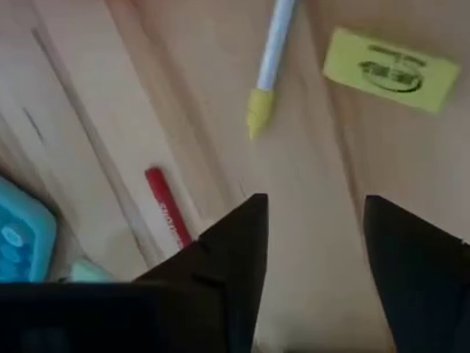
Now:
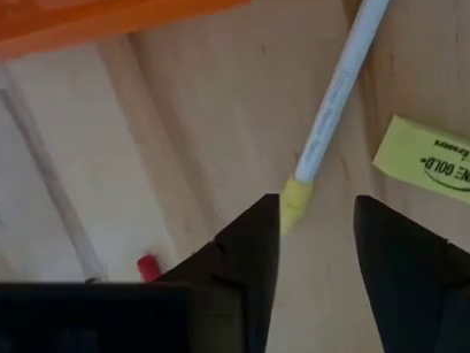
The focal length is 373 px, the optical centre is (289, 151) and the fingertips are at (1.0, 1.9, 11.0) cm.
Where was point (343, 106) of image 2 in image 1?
[288, 25]
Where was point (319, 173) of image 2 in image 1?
[278, 82]
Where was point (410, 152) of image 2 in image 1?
[351, 58]
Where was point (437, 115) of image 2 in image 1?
[373, 23]
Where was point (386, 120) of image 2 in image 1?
[329, 29]
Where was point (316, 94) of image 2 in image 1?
[268, 13]
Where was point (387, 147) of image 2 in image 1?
[333, 57]
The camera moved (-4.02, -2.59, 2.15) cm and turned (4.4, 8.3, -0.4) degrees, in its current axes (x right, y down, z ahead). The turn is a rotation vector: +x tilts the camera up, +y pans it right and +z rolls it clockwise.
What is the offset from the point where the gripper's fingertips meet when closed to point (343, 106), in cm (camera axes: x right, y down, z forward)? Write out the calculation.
In image 1: (288, 25)
Lens distortion: small
With the camera's turn undone = (288, 25) rotated by (-4.4, -8.3, 0.4) degrees = (235, 55)
Disparity in x = 235 - 343 = -108 px
Pixels from centre = 235 - 289 = -54 px
Depth = (focal length * move right - pixels from centre * move ahead) / disparity = (373 * (-4.02) - (-54) * 2.15) / (-108) = (-1499.46 - (-116.1)) / (-108) = -1383.36 / (-108) = 12.8 cm
Right of the camera = (x - centre x) * depth / focal length = (343 - 289) * 12.8 / 373 = 1.9 cm
Down from the camera = (y - centre y) * depth / focal length = (106 - 151) * 12.8 / 373 = -1.5 cm
From the fingertips = (right, down, depth) - fingertips = (1.9, -1.5, 12.8) - (1.0, 1.9, 11.0) = (0.9, -3.4, 1.8) cm
Is that point where the fingertips would close? no
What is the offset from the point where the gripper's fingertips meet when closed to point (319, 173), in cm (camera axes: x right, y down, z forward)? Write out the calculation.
In image 1: (278, 82)
Lens distortion: small
With the camera's turn undone = (278, 82) rotated by (-4.4, -8.3, 0.4) degrees = (224, 110)
Disparity in x = 224 - 319 = -95 px
Pixels from centre = 224 - 289 = -65 px
Depth = (focal length * move right - pixels from centre * move ahead) / disparity = (373 * (-4.02) - (-65) * 2.15) / (-95) = (-1499.46 - (-139.75)) / (-95) = -1359.71 / (-95) = 14.3 cm
Right of the camera = (x - centre x) * depth / focal length = (319 - 289) * 14.3 / 373 = 1.2 cm
Down from the camera = (y - centre y) * depth / focal length = (173 - 151) * 14.3 / 373 = 0.8 cm
From the fingertips = (right, down, depth) - fingertips = (1.2, 0.8, 14.3) - (1.0, 1.9, 11.0) = (0.2, -1.1, 3.3) cm
Is that point where the fingertips would close? no
